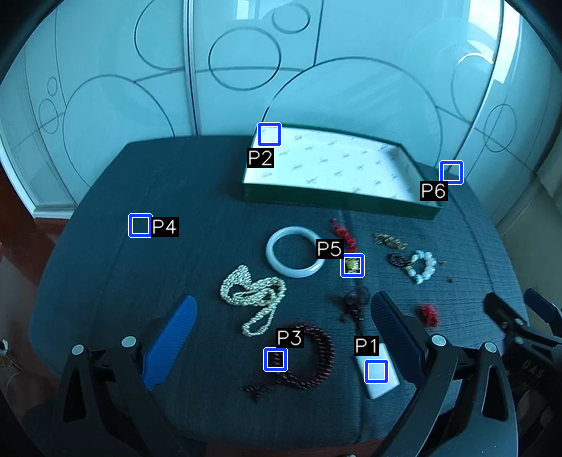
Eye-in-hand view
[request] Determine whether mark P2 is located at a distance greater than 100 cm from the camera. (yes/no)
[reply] no
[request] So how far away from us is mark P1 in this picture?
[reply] 17.3 cm
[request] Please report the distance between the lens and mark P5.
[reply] 24.8 cm
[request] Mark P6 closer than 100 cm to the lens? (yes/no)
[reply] yes
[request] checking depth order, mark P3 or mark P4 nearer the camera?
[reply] mark P3
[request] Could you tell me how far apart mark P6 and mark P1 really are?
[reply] 63.5 cm
